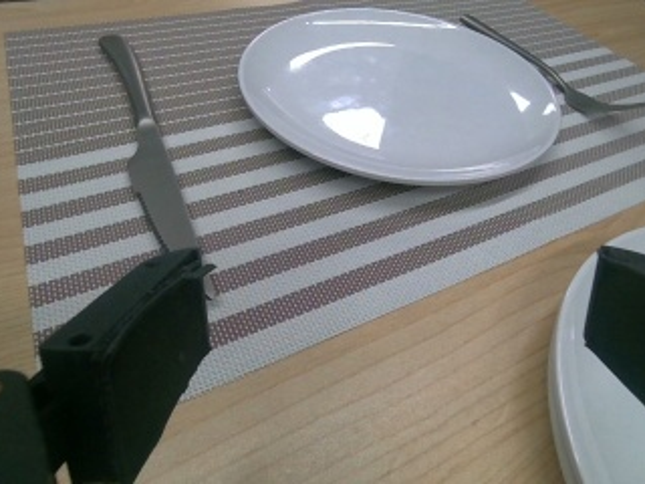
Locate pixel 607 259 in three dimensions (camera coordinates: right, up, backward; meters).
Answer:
(0.060, -0.004, -0.087)

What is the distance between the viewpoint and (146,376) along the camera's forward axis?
6.9 centimetres

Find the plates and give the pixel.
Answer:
(627, 402)

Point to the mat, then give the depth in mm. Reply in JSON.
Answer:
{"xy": [345, 263], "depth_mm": 197}

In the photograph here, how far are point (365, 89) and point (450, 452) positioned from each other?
0.732ft

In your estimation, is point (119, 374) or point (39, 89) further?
point (39, 89)

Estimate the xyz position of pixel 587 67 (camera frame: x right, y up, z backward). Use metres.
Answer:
(0.218, 0.143, -0.343)

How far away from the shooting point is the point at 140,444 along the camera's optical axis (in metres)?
0.07

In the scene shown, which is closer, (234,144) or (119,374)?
(119,374)

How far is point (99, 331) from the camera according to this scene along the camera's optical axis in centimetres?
6.3

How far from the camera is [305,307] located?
0.18 meters

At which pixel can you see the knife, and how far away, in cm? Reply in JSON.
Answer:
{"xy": [148, 160], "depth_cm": 22.7}

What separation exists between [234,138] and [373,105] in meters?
0.09

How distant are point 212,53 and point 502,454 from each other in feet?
0.98

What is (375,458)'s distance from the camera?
145 mm

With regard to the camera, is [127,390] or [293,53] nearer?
[127,390]

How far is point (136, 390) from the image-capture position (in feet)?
0.22

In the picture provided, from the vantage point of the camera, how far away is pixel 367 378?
16.3 centimetres

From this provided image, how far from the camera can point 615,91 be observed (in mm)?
320

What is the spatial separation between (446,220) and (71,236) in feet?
0.57
